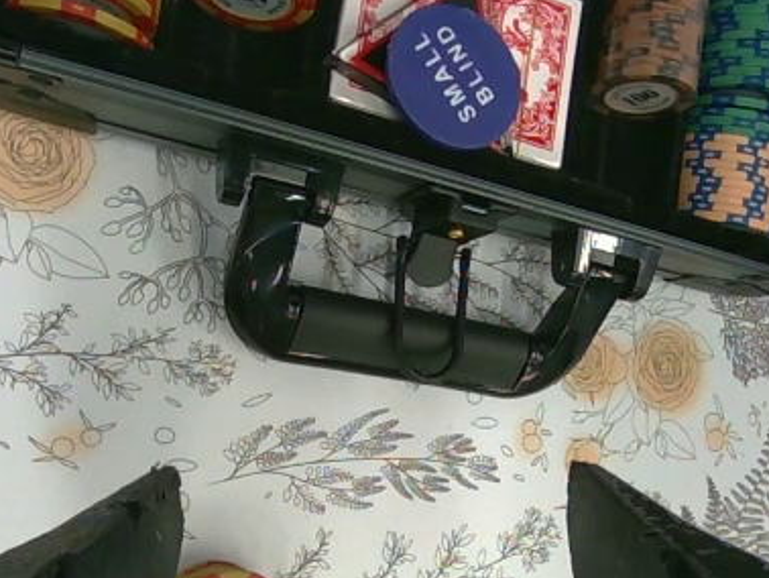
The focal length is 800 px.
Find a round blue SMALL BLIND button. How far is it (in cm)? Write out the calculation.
Location: (454, 74)
Edges: (402, 24), (507, 129)
Span in the image = sqrt((507 - 402)^2 + (129 - 24)^2) = 148 px
Real span: about 4.7 cm
Distance from the camera = focal length * real span / span in the image = 800 * 4.7 / 148 = 25.4 cm
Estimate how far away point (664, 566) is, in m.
0.099
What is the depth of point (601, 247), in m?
0.274
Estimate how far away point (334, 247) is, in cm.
28.5
